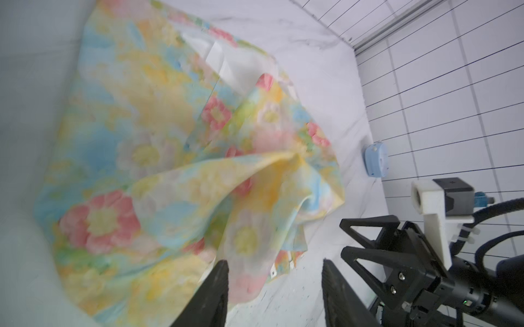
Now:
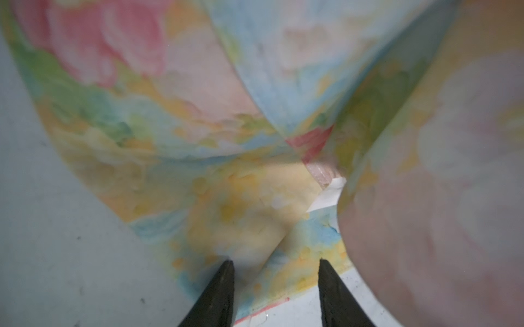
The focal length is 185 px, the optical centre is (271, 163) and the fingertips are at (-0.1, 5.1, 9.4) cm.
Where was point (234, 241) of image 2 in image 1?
[157, 312]
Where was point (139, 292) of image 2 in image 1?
out of view
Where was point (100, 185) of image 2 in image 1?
[78, 298]
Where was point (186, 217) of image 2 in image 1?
[126, 303]
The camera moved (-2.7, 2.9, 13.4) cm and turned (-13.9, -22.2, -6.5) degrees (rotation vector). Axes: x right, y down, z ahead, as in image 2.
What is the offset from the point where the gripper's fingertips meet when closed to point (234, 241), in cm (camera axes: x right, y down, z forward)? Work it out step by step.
Match in image 1: (157, 312)
Lens distortion: small, but non-square pixels can throw off triangulation
Depth by eye ≈ 9.6 cm
Right of the camera ≈ -1.9 cm
Down from the camera ≈ 3.8 cm
Offset = (right, down, depth) − fingertips = (-1.9, 3.8, 9.6) − (-0.1, 5.1, 9.4) = (-1.8, -1.3, 0.2) cm
If I closed now, would that point be between the fingertips? maybe
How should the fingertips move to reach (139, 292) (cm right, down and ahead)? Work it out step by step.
Match in image 1: out of view, so can't triangulate
Depth by eye ≈ 8.5 cm
Right of the camera ≈ -6.1 cm
Down from the camera ≈ 5.5 cm
Offset = (right, down, depth) − fingertips = (-6.1, 5.5, 8.5) − (-0.1, 5.1, 9.4) = (-6.0, 0.4, -0.9) cm
If I closed now, would that point be between the fingertips? no
